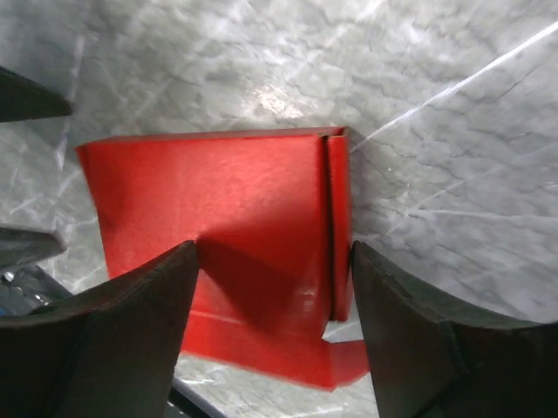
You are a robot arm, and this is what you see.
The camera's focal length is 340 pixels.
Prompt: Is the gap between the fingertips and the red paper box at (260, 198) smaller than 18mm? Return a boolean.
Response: False

